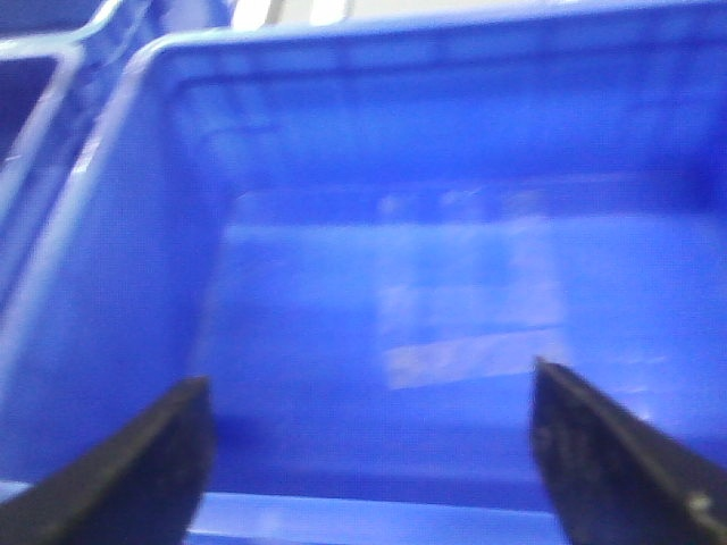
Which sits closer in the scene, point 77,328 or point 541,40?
point 77,328

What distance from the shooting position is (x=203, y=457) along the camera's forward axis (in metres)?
0.109

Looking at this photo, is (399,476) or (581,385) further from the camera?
(399,476)

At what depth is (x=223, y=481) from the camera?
14.86 inches

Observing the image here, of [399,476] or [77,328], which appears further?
[399,476]

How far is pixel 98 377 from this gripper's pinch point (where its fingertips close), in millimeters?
258

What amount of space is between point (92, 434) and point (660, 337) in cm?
36.9

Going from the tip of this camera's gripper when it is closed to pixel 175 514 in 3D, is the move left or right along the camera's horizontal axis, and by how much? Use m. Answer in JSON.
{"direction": "left", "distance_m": 0.034}

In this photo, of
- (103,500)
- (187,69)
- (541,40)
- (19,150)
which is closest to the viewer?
(103,500)

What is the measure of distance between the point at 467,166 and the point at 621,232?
0.432 ft

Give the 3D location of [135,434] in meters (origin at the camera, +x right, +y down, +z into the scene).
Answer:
(-0.036, 0.028, 0.090)

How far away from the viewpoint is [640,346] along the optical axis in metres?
0.389

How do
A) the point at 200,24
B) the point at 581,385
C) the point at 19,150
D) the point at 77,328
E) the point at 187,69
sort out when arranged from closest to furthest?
1. the point at 581,385
2. the point at 77,328
3. the point at 19,150
4. the point at 187,69
5. the point at 200,24

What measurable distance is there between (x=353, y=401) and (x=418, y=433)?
2.01 inches

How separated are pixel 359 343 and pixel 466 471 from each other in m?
0.119

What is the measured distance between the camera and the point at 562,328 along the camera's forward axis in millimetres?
405

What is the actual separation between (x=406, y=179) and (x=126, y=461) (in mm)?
427

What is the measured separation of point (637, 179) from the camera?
465mm

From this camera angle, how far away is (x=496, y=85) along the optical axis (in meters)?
0.403

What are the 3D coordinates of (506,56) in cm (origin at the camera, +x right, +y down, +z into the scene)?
(10.0, -13.9, 38.4)

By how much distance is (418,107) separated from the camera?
0.423 metres

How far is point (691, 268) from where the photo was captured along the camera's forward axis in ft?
1.374

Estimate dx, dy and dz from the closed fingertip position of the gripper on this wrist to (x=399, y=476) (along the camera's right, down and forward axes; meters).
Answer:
(0.023, 0.109, 0.250)

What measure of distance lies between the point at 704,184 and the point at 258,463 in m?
0.398

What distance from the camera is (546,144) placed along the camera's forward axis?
1.466 feet

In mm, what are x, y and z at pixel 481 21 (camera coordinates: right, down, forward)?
(79, -155, 366)

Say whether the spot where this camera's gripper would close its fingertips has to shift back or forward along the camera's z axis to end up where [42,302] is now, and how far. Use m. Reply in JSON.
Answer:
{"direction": "forward", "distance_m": 0.167}
